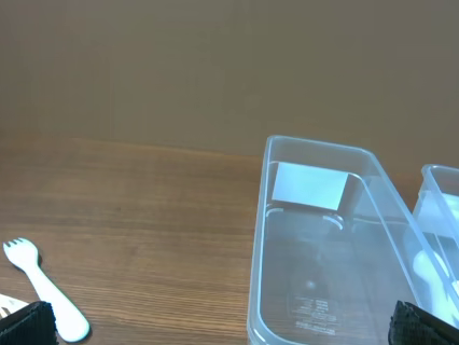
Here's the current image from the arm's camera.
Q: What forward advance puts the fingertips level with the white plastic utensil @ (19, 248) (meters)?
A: roughly 0.220 meters
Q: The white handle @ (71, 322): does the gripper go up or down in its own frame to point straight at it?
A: down
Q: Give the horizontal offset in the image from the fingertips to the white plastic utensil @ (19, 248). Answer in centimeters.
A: 20.7 centimeters left
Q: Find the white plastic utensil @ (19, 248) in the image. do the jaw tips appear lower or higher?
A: lower
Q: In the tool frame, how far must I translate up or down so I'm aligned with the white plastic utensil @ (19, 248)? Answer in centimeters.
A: 13.1 centimeters down
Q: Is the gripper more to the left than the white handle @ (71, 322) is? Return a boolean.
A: false
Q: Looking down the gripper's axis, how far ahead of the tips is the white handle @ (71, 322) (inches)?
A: roughly 5.4 inches
